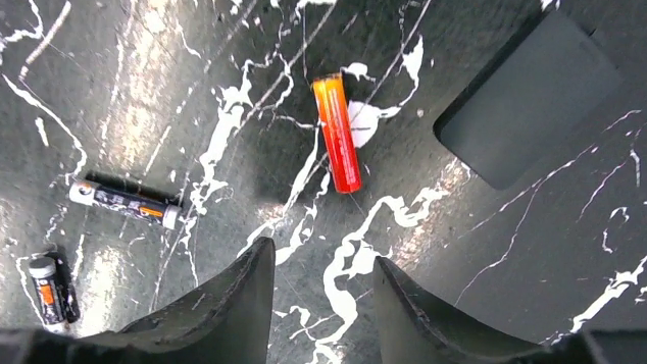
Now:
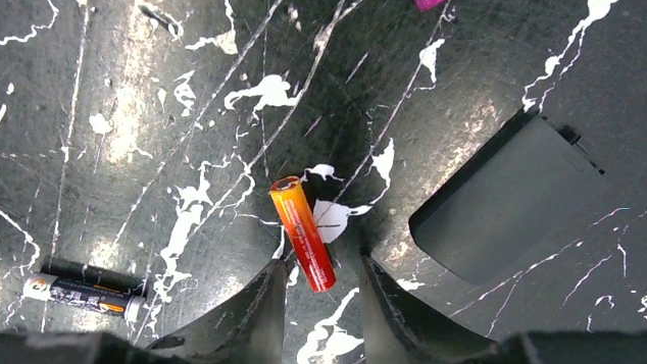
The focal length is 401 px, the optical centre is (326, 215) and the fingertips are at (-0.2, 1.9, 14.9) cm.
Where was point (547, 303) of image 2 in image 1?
[564, 215]
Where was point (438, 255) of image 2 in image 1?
[464, 154]
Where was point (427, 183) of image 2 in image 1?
[452, 82]
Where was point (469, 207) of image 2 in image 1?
[493, 104]
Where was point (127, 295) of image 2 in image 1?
[164, 204]
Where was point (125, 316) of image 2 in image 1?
[163, 222]
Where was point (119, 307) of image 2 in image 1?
[159, 212]
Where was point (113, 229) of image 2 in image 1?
[157, 133]
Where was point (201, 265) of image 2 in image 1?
[237, 172]
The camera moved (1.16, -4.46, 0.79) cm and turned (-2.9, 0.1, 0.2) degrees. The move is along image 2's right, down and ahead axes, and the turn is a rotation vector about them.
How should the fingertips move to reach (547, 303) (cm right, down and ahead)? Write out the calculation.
Match in image 1: (564, 215)
Lens distortion: small
With the camera's turn undone = (564, 215) rotated by (2.9, -0.1, -0.2) degrees = (563, 194)
Shift in y = 194 − 303 = -109 px
Pixels from centre = 194 − 215 = -21 px
Depth = (focal length × move down − pixels from centre × move ahead) ÷ shift = (401 × (-4.46) − (-21) × 0.79) ÷ (-109) = (-1788.46 − (-16.59)) ÷ (-109) = -1771.87 ÷ (-109) = 16.3 cm
Right of the camera = (x − centre x) × depth ÷ focal length = (547 − 326) × 16.3 ÷ 401 = 9.0 cm
Down from the camera = (y − centre y) × depth ÷ focal length = (303 − 215) × 16.3 ÷ 401 = 3.6 cm
Offset = (right, down, depth) − fingertips = (9.0, 3.6, 16.3) − (-0.2, 1.9, 14.9) = (9.2, 1.7, 1.4) cm
Is that point where the fingertips would close? no
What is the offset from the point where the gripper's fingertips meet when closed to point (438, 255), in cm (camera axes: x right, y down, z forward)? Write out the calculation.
Match in image 1: (464, 154)
Lens distortion: small
With the camera's turn undone = (464, 154) rotated by (2.9, -0.1, -0.2) degrees = (464, 133)
Shift in y = 133 − 255 = -122 px
Pixels from centre = 133 − 215 = -82 px
Depth = (focal length × move down − pixels from centre × move ahead) ÷ shift = (401 × (-4.46) − (-82) × 0.79) ÷ (-122) = (-1788.46 − (-64.78)) ÷ (-122) = -1723.68 ÷ (-122) = 14.1 cm
Right of the camera = (x − centre x) × depth ÷ focal length = (438 − 326) × 14.1 ÷ 401 = 3.9 cm
Down from the camera = (y − centre y) × depth ÷ focal length = (255 − 215) × 14.1 ÷ 401 = 1.4 cm
Offset = (right, down, depth) − fingertips = (3.9, 1.4, 14.1) − (-0.2, 1.9, 14.9) = (4.1, -0.5, -0.8) cm
Is that point where the fingertips would close? maybe
